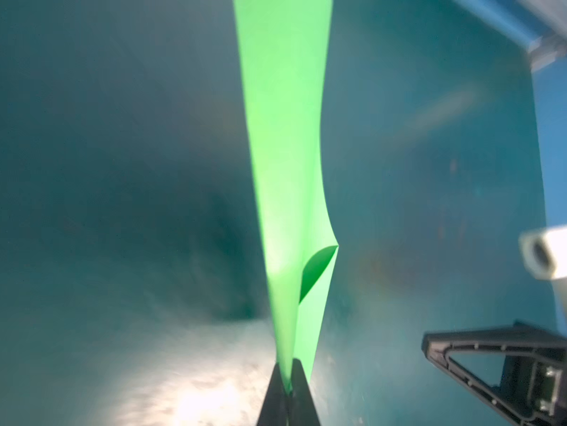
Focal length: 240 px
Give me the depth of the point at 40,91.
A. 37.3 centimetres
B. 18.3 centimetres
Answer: B. 18.3 centimetres
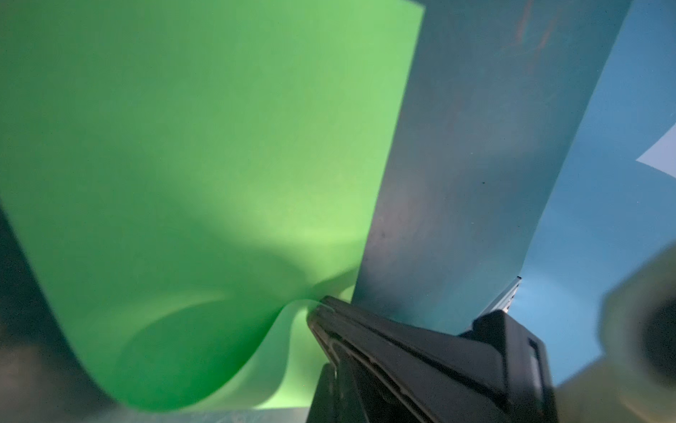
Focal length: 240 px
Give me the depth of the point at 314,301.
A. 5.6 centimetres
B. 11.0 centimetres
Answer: B. 11.0 centimetres
